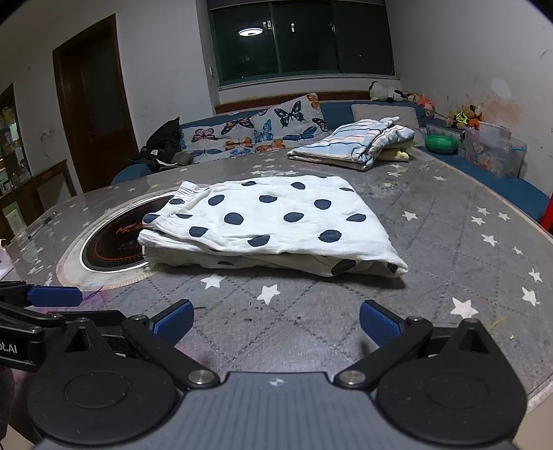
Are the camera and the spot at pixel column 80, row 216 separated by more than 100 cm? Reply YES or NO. NO
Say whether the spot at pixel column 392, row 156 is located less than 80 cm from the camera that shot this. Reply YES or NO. YES
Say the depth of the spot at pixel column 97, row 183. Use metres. About 2.249 m
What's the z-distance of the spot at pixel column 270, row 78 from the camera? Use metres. About 2.299 m
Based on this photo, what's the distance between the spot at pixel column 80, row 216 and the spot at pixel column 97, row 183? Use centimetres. About 236.8 cm
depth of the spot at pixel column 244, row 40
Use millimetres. About 2135 mm
